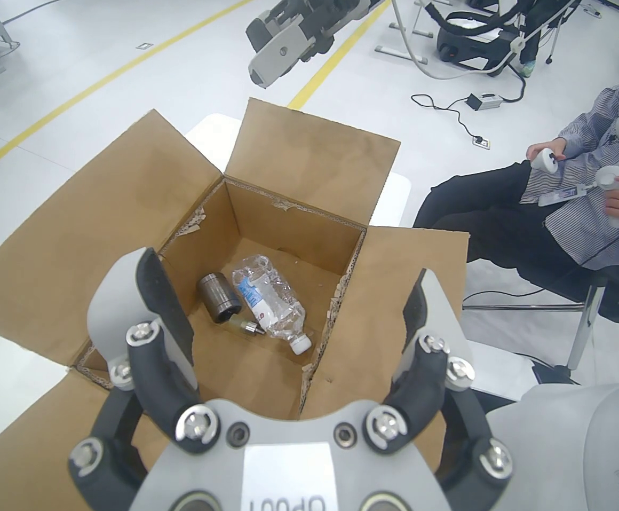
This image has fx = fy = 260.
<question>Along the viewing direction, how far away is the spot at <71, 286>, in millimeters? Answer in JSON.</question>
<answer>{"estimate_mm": 245}</answer>
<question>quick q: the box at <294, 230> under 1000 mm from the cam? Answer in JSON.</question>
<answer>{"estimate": true}</answer>
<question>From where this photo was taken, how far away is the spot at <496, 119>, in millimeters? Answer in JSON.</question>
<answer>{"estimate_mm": 2090}</answer>
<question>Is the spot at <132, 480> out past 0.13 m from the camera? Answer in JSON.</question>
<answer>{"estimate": false}</answer>
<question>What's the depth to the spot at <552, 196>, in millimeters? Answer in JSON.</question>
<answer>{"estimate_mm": 717}</answer>
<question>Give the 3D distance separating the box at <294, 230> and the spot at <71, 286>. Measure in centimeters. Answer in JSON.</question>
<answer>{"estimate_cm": 29.4}</answer>
